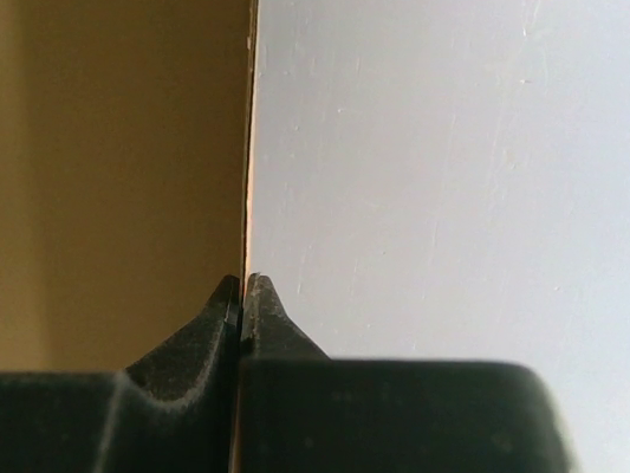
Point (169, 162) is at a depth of 170 mm.
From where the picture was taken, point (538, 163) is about 482 mm away.
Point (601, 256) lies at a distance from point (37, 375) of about 541 mm.
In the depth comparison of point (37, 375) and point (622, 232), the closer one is point (37, 375).
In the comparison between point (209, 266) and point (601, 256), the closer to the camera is point (209, 266).
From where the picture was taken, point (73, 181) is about 172 mm away.
